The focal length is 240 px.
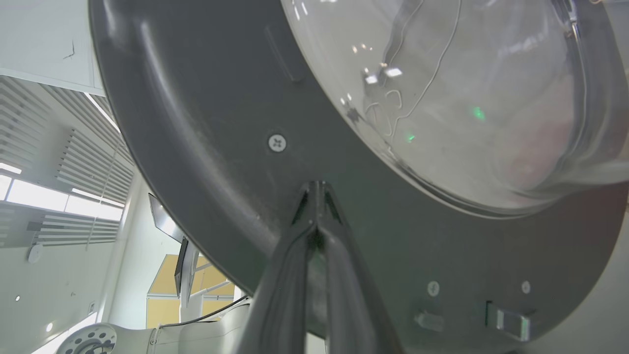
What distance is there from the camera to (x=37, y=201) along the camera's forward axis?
174.1cm

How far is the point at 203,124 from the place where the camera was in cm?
11.7

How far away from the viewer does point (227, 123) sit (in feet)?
0.40

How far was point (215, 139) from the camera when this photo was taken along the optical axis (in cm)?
11.7

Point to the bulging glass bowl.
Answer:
(467, 98)

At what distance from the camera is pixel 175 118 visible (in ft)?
0.37

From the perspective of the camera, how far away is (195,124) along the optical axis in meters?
0.12

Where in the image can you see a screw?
[277,142]

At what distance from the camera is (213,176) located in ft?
0.38

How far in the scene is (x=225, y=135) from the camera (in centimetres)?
11.9
